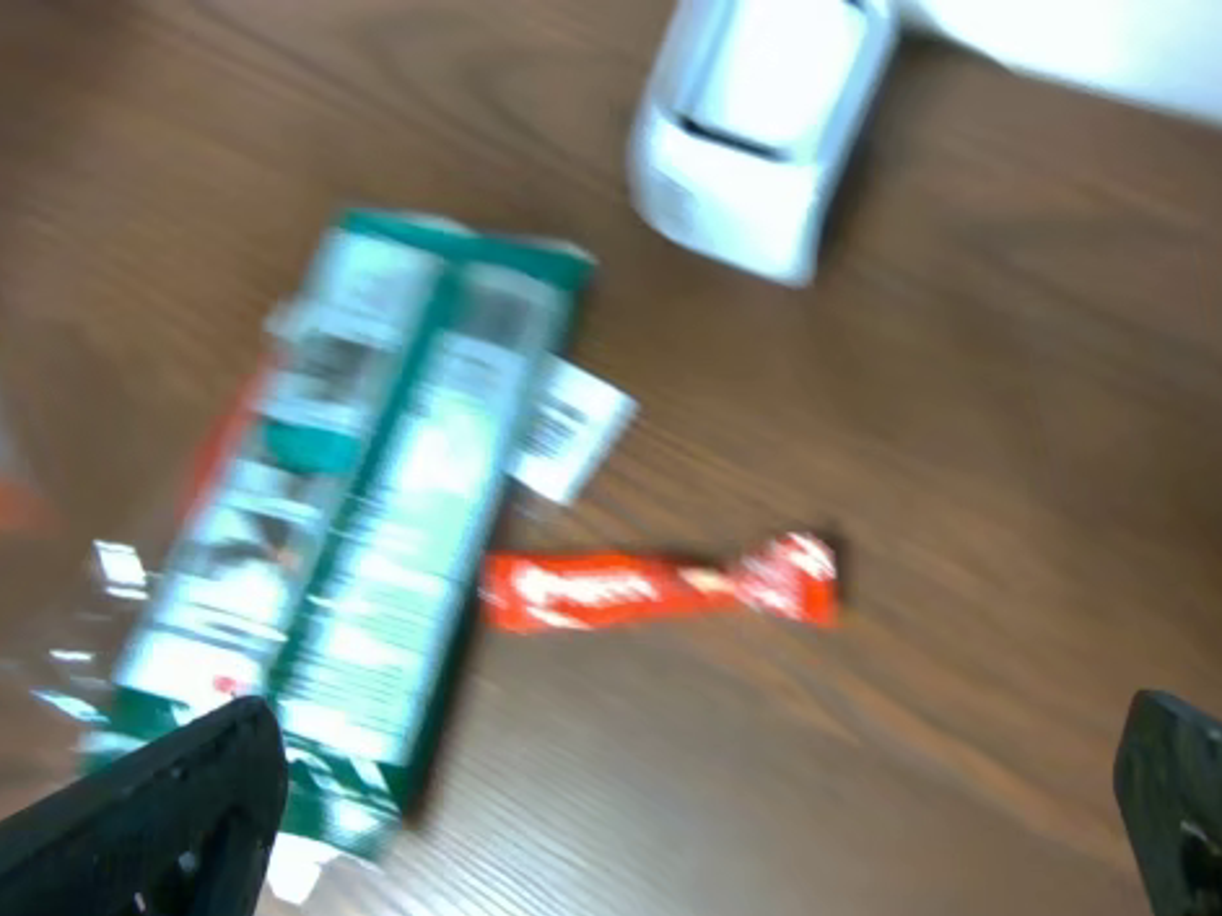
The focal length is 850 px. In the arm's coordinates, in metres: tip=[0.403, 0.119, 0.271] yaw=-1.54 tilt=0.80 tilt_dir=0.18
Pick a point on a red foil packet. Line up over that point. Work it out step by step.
Red foil packet: pixel (569, 592)
Going straight down, the gripper lands at: (790, 780)
Gap right in the image: about -0.097 m
Gap up in the image: about 0.079 m
Image right, in the arm's axes = (cos(yaw), sin(yaw)) = (cos(-1.54), sin(-1.54)) = (0.031, -1.000)
Image up, in the arm's axes = (-sin(yaw), cos(yaw)) = (1.000, 0.031)
Move = gap right * image right + gap up * image up = -0.097 * (0.031, -1.000) + 0.079 * (1.000, 0.031) = (0.076, 0.099) m
Goal = tip + move = (0.403, 0.119) + (0.076, 0.099) = (0.479, 0.218) m
Length of the move = sqrt(0.076^2 + 0.099^2) = 0.125 m
Lined up before the move (within 0.02 m)? 0.125 >= 0.02, so no
